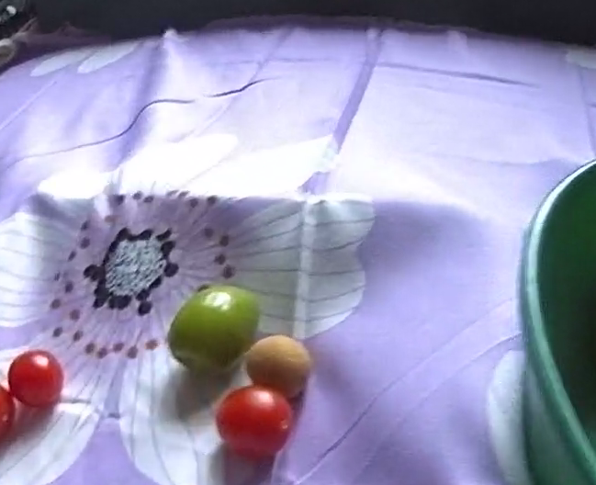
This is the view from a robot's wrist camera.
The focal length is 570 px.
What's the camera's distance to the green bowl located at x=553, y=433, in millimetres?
Roughly 121 millimetres
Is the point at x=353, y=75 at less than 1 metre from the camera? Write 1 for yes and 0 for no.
1
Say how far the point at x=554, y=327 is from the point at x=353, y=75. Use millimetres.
Roughly 278 millimetres
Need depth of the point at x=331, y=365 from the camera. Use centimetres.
Roughly 21.9 centimetres
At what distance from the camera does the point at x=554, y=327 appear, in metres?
Roughly 0.196 metres
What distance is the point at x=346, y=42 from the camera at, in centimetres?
Roughly 48.3 centimetres
